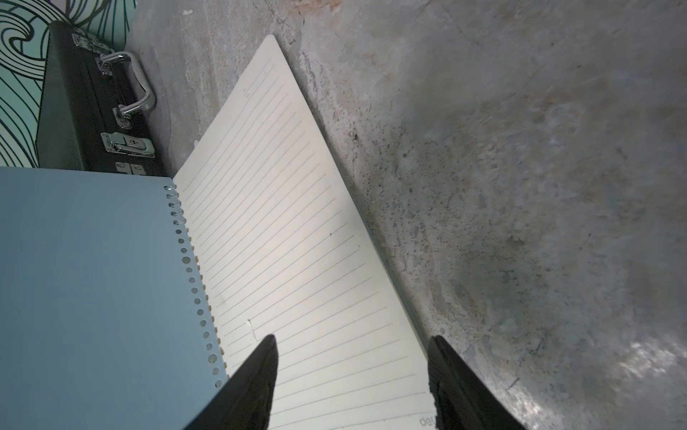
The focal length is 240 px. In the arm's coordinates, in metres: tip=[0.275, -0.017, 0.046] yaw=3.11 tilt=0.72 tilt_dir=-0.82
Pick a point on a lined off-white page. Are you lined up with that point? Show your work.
Lined off-white page: at (297, 281)
Where the gripper would land, going straight down: (393, 313)
Offset right in the picture: about -0.072 m
Offset up in the picture: about 0.007 m
Picture right, in the arm's axes = (cos(yaw), sin(yaw)) = (cos(3.11), sin(3.11)) = (-1.000, 0.032)
Picture up, in the arm's axes = (-sin(yaw), cos(yaw)) = (-0.032, -1.000)
Move = offset right * picture right + offset up * picture up = -0.072 * (-1.000, 0.032) + 0.007 * (-0.032, -1.000) = (0.072, -0.009) m
New position = tip + move = (0.275, -0.017) + (0.072, -0.009) = (0.347, -0.026) m
Distance to move = sqrt(0.072^2 + (-0.009)^2) = 0.073 m
Lined up (within 0.02 m)? 0.073 >= 0.02, so no
